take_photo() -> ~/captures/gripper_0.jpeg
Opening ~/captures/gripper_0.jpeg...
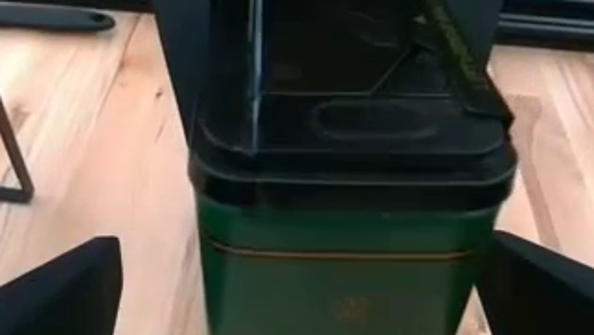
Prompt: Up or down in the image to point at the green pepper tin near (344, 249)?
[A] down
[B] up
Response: [B] up

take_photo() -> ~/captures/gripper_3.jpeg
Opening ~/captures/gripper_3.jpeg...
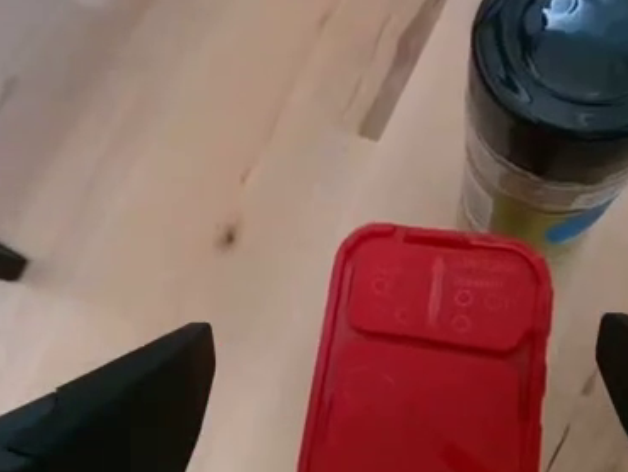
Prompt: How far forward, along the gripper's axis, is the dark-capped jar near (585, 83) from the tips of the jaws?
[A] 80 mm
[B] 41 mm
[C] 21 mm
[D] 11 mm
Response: [D] 11 mm

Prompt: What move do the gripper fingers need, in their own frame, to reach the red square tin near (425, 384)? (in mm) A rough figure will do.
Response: right 5 mm / down 11 mm / forward 4 mm

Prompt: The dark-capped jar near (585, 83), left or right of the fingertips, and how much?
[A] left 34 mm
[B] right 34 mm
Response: [B] right 34 mm

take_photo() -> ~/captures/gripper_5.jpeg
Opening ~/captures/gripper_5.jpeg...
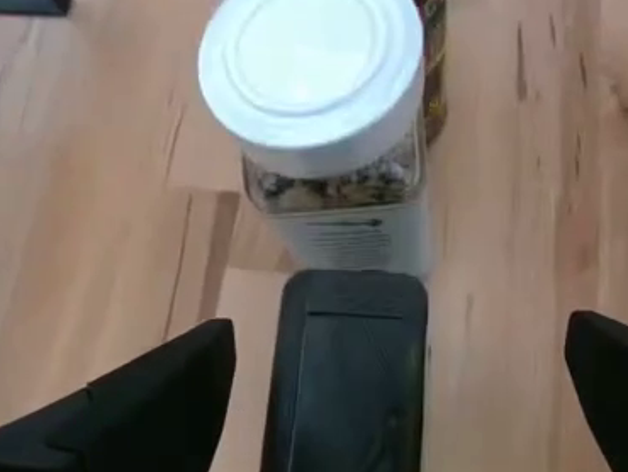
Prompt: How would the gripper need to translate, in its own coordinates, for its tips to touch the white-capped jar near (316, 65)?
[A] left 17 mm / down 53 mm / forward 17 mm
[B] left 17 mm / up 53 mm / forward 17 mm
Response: [B] left 17 mm / up 53 mm / forward 17 mm

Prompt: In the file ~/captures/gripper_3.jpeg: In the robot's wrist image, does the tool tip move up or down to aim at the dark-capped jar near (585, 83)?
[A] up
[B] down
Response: [A] up

